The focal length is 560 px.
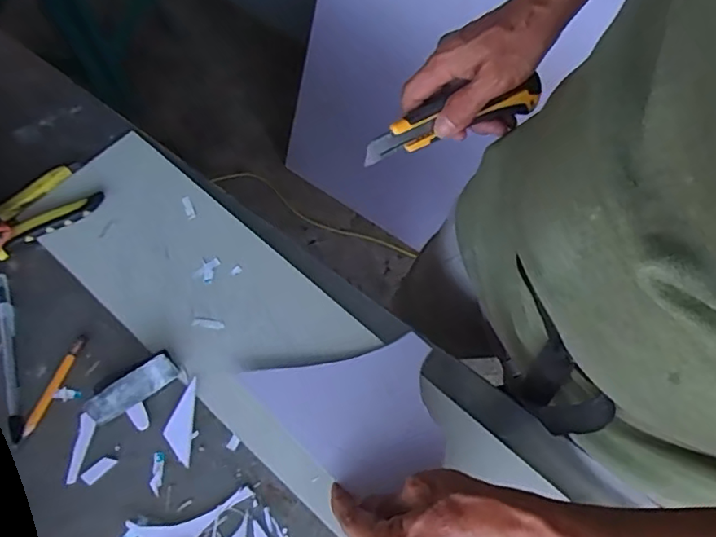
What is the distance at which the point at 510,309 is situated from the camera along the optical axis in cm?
42.8

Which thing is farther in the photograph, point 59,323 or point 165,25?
point 165,25

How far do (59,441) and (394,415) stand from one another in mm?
271

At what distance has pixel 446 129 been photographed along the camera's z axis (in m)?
0.449

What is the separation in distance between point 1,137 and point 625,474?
63.9 centimetres

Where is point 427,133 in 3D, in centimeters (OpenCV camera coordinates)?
(5.7, -11.1, 45.5)

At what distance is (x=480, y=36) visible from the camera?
1.319 feet

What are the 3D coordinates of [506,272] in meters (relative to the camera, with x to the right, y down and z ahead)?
(0.114, 0.003, 0.425)

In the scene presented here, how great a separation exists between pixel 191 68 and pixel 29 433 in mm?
1411

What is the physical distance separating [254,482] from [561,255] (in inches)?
11.85

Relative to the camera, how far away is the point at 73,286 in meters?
0.509

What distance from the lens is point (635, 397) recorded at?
0.973 feet

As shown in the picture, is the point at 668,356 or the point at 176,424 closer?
the point at 668,356

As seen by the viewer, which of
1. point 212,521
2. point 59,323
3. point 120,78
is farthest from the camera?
point 120,78

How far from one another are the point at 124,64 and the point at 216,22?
0.979ft

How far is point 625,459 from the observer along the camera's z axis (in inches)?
16.21

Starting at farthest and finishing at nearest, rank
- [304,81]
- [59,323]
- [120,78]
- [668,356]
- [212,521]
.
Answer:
1. [120,78]
2. [304,81]
3. [59,323]
4. [212,521]
5. [668,356]

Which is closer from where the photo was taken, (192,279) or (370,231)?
(192,279)

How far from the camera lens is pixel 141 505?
0.445 metres

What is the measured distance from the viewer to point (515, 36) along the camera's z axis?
15.64 inches

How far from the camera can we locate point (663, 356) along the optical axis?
10.79 inches

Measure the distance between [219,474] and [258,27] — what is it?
1.566m

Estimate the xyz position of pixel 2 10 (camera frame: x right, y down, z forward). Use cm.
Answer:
(-83.6, -60.7, 133.2)
